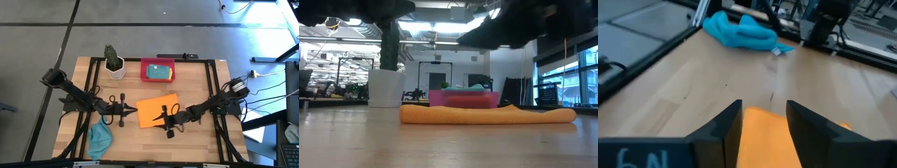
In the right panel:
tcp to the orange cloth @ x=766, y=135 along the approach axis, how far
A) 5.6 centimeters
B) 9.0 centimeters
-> B)
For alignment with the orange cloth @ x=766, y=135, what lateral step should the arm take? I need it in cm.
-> right 1.6 centimeters
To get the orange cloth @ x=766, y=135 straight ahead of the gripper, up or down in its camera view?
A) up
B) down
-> B)
